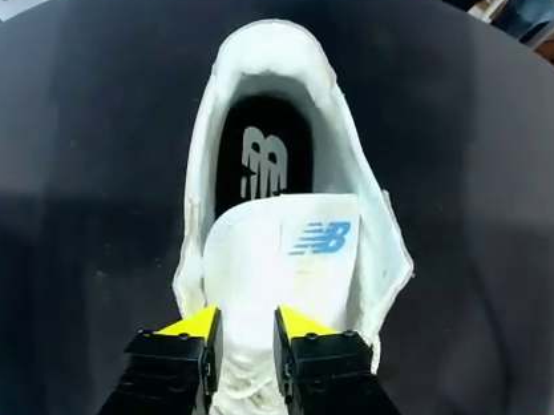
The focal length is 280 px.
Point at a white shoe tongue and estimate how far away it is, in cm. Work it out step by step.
Position in the image: (275, 252)
Edges: (203, 277), (351, 277)
Span in the image = 351 - 203 = 148 px
Actual span ≈ 6.5 cm
Distance = focal length · actual span / span in the image = 280 · 6.5 / 148 = 12.3 cm
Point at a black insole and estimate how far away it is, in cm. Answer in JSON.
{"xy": [267, 138], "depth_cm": 17.3}
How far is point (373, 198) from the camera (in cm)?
11.4
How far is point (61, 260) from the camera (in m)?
0.210
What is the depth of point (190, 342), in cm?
8.6
